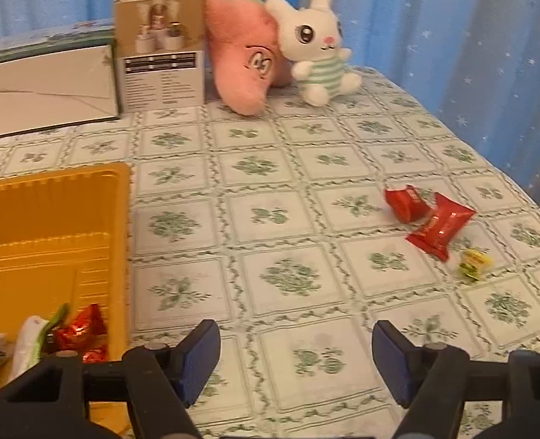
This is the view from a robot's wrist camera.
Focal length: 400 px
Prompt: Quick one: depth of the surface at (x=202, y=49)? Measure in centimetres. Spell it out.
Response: Fifty-seven centimetres

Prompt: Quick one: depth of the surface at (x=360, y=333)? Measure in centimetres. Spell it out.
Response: Thirty-two centimetres

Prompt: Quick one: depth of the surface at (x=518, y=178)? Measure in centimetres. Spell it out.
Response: One hundred nine centimetres

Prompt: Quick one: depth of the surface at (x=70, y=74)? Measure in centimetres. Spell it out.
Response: Fifty-one centimetres

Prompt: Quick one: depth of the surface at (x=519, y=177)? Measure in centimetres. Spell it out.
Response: One hundred nine centimetres

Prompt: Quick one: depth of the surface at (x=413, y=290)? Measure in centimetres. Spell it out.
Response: Thirty-six centimetres

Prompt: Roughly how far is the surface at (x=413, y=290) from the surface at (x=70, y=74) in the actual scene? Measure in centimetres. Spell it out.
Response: Fifty-three centimetres

